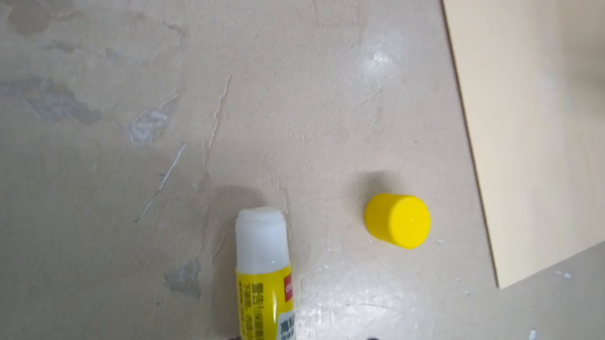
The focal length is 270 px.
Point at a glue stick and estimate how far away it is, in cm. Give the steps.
Pixel: (265, 285)
Opposite edges: (239, 316), (293, 312)
Size in the image = √((293 − 239)² + (316 − 312)²) = 54 px
Real size ≈ 2.3 cm
Depth = focal length × real size ÷ size in the image = 270 × 2.3 ÷ 54 = 11.5 cm
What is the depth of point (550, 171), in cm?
19.3
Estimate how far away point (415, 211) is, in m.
0.133
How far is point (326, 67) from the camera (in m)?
0.151
